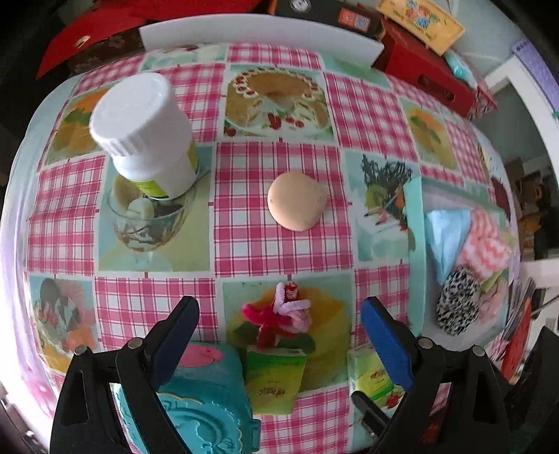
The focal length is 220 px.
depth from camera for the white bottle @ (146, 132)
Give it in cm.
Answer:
7.9
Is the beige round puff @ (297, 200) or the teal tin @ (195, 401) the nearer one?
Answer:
teal tin
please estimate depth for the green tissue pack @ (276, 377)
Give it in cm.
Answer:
14.4
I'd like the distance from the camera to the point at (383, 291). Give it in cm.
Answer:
19.2
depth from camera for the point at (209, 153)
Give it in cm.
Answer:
18.0
